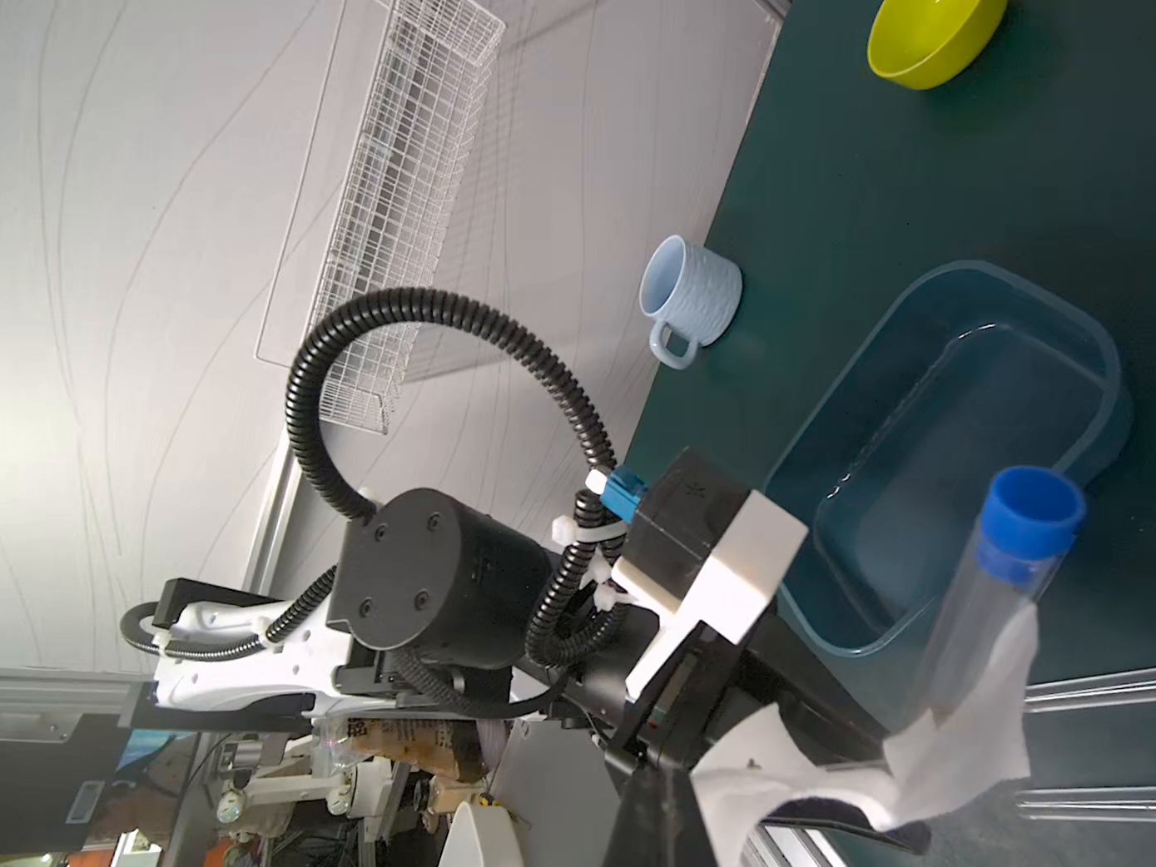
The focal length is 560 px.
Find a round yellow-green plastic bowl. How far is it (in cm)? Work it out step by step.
Location: (917, 64)
Edges: (868, 44), (984, 44)
Span in pixels = 984 - 868 = 116 px
Actual span ~ 10.4 cm
Distance from the camera = focal length * actual span / span in pixels = 560 * 10.4 / 116 = 50.2 cm
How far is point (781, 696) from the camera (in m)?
0.201
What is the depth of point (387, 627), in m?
0.191
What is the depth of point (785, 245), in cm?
62.4
